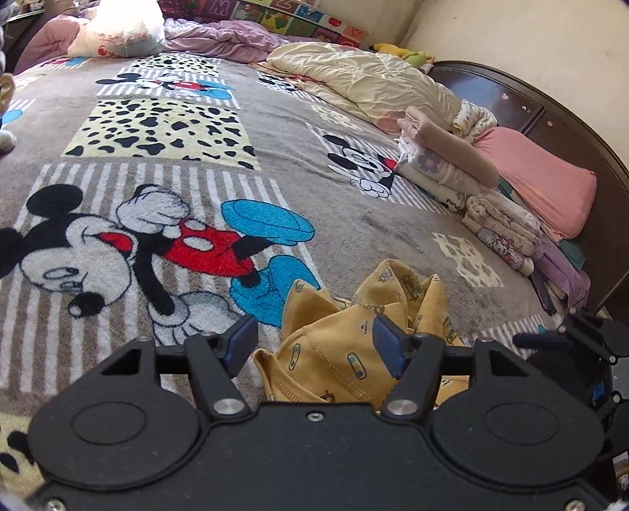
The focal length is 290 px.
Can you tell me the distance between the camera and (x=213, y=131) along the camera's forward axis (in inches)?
17.56

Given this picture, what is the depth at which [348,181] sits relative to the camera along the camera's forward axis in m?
0.509

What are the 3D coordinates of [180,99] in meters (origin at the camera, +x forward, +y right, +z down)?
(0.507, -0.286, -0.324)

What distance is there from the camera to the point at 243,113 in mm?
573

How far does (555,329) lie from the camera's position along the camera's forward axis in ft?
1.620

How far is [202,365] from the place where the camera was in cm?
7.5

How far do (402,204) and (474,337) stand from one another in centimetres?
29.1

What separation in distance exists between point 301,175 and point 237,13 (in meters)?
1.454

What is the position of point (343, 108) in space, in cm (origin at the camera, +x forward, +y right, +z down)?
(92.9, 9.4, -50.3)

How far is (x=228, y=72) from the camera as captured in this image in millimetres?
833

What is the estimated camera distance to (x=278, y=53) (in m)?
1.011

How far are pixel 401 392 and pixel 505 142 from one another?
125.4 centimetres

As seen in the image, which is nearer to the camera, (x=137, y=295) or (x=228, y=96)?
(x=137, y=295)

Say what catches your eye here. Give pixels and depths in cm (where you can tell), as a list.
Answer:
- crumpled cream satin quilt (354, 83): 91.4 cm
- dark wooden headboard (570, 126)
- rumpled lilac blanket (228, 39): 99.3 cm
- grey plush bedspread (354, 236): 38.9 cm
- salmon-pink pillow (543, 185): 78.4 cm

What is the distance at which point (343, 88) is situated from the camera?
93.9cm

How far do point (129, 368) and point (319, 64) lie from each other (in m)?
1.168

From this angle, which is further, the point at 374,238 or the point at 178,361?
the point at 374,238

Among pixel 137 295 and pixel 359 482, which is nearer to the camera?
pixel 359 482
